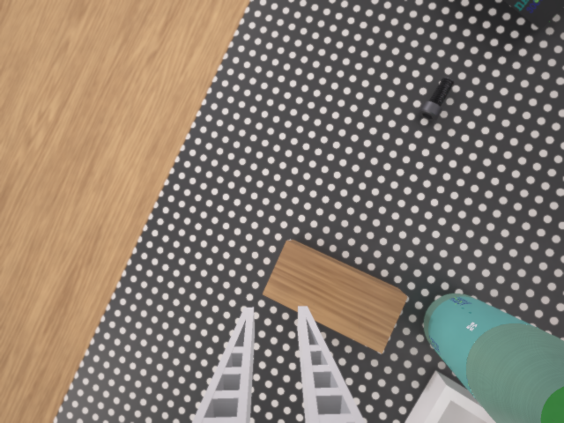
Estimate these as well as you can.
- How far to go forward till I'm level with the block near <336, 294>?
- 83 millimeters.
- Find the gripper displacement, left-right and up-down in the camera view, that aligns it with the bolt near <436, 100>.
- Right 125 millimeters / up 61 millimeters.
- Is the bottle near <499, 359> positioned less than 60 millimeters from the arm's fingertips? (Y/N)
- N.
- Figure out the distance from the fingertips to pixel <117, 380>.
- 237 millimeters.
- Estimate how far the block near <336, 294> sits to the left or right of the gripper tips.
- Right 42 millimeters.
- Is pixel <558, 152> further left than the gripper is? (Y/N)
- N.
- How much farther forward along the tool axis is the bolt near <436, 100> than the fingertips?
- 164 millimeters.
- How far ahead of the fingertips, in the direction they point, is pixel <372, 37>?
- 212 millimeters.
